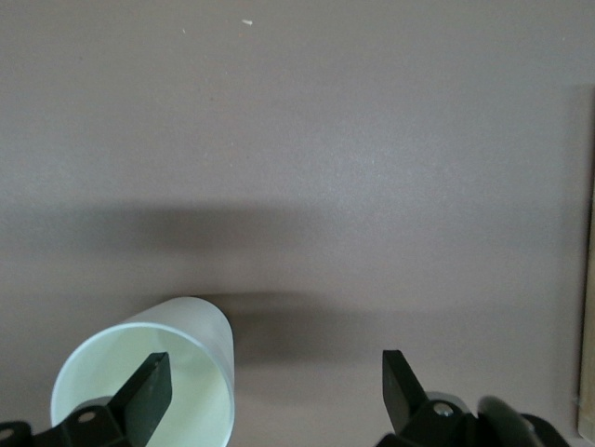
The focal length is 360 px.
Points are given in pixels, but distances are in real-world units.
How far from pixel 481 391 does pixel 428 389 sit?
0.119ft

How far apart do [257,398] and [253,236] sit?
106 mm

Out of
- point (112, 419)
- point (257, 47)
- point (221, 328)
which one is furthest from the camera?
point (257, 47)

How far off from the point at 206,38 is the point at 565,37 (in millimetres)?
228

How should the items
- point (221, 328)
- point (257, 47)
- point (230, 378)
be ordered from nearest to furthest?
point (230, 378)
point (221, 328)
point (257, 47)

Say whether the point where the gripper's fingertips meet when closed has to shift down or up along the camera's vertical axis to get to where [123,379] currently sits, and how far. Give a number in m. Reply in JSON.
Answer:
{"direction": "down", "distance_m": 0.021}

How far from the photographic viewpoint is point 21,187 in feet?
0.727

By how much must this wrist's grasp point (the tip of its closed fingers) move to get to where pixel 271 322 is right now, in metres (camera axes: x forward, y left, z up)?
(0.069, 0.007, -0.003)

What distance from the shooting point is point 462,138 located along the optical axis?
0.230 metres

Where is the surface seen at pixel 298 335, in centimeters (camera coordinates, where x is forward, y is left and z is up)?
(23.4, 0.0, -7.2)

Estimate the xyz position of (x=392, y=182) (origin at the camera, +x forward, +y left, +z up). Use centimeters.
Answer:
(23.0, -6.0, 2.7)

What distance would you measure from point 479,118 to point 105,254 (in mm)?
253

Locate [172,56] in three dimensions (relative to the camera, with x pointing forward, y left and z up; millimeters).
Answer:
(220, 78, 104)

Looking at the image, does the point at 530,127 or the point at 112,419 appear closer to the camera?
the point at 112,419

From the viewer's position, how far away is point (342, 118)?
0.743ft

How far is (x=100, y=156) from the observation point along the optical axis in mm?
222

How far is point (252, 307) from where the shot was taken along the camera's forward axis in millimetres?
232

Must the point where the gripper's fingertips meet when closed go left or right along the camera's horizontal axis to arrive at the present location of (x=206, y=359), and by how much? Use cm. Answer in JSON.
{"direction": "left", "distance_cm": 4.9}

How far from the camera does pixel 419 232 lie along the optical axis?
23.3cm

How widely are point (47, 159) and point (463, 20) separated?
275 millimetres

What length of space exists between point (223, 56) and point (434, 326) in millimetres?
219

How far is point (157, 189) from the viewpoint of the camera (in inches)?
8.85

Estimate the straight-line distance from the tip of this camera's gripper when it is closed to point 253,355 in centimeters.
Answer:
7.6

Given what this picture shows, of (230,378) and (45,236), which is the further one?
(45,236)

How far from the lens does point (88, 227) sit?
225 mm

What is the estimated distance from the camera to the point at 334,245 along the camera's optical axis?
0.758ft
